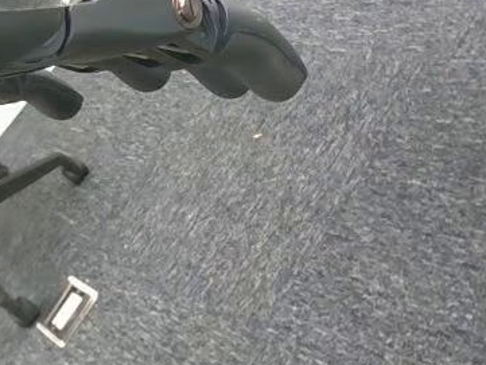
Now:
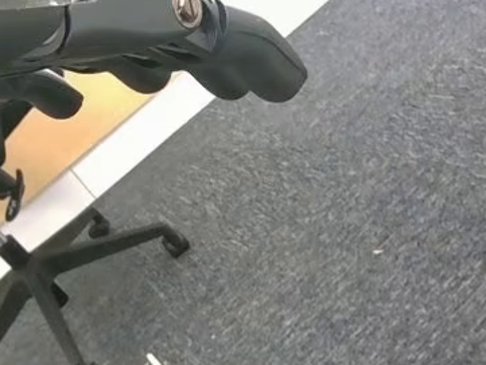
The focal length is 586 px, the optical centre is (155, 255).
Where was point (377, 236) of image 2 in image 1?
[255, 122]
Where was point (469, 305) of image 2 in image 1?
[338, 162]
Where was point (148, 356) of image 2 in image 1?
[70, 278]
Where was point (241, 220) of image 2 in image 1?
[133, 136]
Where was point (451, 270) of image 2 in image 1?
[320, 136]
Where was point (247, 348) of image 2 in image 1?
[157, 247]
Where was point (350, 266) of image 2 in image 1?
[236, 154]
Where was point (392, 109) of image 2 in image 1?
[249, 6]
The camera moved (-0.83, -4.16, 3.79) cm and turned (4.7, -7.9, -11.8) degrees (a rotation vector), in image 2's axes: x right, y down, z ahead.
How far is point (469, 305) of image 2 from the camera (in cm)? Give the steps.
Same point in image 1: (338, 162)
Lens distortion: small
Corrected for the turn = (338, 162) rotated by (-4.7, 7.9, 11.8) degrees = (440, 256)
Shift in y = 256 − 305 = -49 px
Pixels from centre = 256 − 255 = 1 px
Depth = (focal length × move down − pixels from centre × move ahead) ÷ shift = (586 × (-4.16) − 1 × 3.79) ÷ (-49) = (-2437.76 − 3.79) ÷ (-49) = -2441.55 ÷ (-49) = 49.8 cm
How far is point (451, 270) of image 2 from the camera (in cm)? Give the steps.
Same point in image 1: (320, 136)
Lens distortion: small
Corrected for the turn = (320, 136) rotated by (-4.7, 7.9, 11.8) degrees = (426, 226)
Shift in y = 226 − 270 = -44 px
Pixels from centre = 226 − 255 = -29 px
Depth = (focal length × move down − pixels from centre × move ahead) ÷ shift = (586 × (-4.16) − (-29) × 3.79) ÷ (-44) = (-2437.76 − (-109.91)) ÷ (-44) = -2327.85 ÷ (-44) = 52.9 cm
